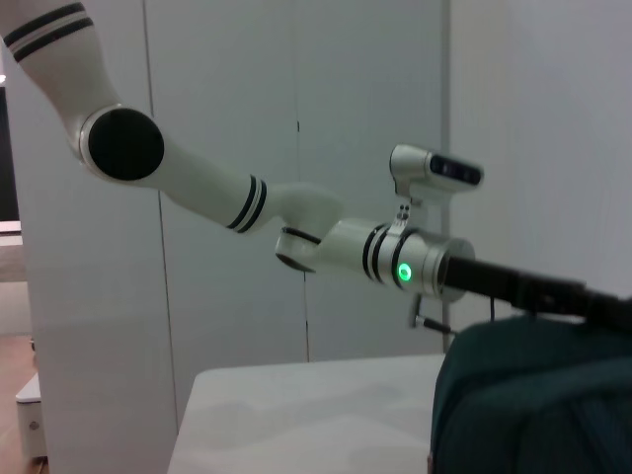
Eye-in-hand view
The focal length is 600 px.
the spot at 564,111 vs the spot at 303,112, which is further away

The spot at 303,112

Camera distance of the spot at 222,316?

1.64 metres

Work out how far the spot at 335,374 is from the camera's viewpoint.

0.83 metres

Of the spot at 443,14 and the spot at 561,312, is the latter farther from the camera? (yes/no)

No

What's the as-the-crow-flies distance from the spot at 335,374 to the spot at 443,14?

0.94 metres

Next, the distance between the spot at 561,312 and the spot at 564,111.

0.57 metres

